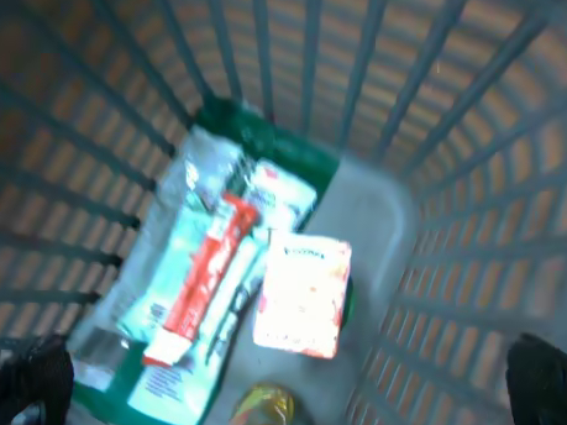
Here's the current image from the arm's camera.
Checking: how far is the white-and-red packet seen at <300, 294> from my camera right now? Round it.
Approx. 25 cm

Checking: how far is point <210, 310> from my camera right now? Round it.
Approx. 33 cm

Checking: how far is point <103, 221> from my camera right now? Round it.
Approx. 31 cm

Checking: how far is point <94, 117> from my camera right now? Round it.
Approx. 27 cm

